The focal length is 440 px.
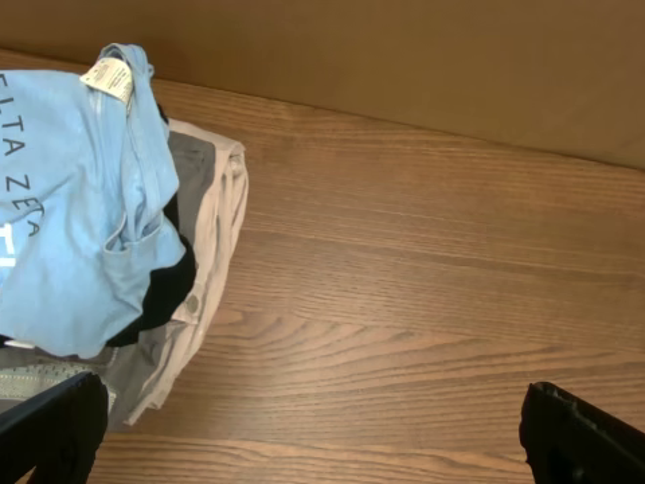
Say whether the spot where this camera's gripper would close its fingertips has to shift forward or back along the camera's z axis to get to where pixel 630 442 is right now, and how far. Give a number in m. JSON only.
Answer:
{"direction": "back", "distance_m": 0.028}

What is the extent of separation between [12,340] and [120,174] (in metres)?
0.156

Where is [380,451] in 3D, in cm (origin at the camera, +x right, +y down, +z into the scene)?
(5.9, 21.3, 44.3)

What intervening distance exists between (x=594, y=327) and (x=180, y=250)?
1.619ft

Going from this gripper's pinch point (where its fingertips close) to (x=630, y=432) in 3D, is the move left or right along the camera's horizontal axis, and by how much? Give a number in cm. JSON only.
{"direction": "right", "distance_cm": 5.2}

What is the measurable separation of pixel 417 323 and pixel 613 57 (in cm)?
32.2

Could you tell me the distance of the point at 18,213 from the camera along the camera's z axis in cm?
29.5

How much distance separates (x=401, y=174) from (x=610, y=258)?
298 mm

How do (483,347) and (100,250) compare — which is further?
(483,347)

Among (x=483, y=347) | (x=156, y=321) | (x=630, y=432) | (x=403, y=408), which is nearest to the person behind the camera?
(x=630, y=432)

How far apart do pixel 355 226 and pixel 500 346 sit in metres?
0.216

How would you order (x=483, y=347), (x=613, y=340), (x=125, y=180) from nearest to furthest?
(x=125, y=180) < (x=483, y=347) < (x=613, y=340)

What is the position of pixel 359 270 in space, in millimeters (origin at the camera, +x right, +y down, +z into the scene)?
(41, 32, 489)

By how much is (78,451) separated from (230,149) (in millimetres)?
373

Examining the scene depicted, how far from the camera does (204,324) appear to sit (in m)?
0.419

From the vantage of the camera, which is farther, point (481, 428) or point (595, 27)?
point (481, 428)

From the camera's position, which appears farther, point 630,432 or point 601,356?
point 601,356

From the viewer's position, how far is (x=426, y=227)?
52.0 cm

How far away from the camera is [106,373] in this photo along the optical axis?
13.67 inches

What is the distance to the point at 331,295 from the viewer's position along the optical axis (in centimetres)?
47.4

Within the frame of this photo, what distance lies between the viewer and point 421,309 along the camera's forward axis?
1.615ft

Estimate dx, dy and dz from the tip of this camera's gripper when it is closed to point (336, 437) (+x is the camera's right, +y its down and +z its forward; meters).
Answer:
(0.016, 0.162, 0.342)

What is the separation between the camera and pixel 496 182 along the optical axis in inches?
22.02

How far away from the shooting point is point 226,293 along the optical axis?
0.451 m

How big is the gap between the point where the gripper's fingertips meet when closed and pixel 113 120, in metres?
0.275

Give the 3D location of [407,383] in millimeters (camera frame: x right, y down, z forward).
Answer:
(91, 152, 467)

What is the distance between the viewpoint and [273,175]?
497 millimetres
